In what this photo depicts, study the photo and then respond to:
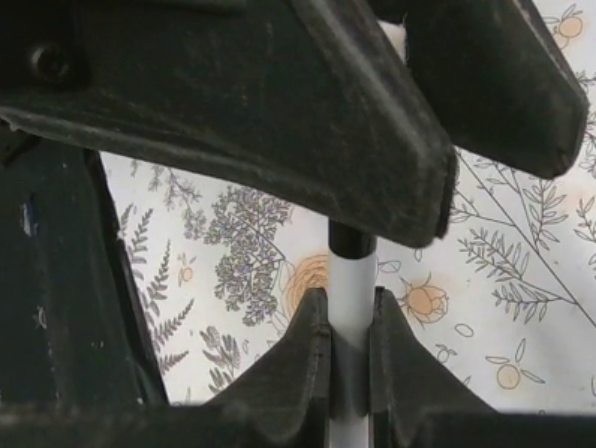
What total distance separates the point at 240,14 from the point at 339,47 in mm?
17

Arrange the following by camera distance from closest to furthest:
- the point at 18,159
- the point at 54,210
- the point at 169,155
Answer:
the point at 169,155 < the point at 54,210 < the point at 18,159

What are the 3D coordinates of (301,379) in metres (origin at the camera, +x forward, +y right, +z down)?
(0.089, 0.001, 0.023)

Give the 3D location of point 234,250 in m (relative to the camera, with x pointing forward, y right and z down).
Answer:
(0.322, -0.033, 0.015)

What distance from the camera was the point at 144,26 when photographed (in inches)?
3.68

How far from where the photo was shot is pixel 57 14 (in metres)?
0.10

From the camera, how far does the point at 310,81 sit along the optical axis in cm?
7.3

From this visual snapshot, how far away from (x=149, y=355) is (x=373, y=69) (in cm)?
30.4

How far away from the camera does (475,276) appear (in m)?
0.24

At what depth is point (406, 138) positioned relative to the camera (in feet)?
0.22

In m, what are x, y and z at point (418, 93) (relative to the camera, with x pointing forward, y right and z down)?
(0.069, 0.014, -0.016)

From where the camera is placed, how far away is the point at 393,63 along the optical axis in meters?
0.07

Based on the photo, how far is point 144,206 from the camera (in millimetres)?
375

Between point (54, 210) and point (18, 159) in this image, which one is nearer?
point (54, 210)

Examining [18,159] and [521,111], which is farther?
[18,159]

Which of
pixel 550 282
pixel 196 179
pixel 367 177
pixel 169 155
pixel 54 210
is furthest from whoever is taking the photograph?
pixel 54 210

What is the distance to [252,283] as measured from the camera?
1.014 ft

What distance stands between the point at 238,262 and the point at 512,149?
0.24 m

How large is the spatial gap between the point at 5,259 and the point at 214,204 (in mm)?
205

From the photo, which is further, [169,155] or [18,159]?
[18,159]

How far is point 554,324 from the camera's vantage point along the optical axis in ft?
0.71

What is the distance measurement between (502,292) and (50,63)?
18.5cm

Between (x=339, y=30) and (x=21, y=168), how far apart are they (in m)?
0.46
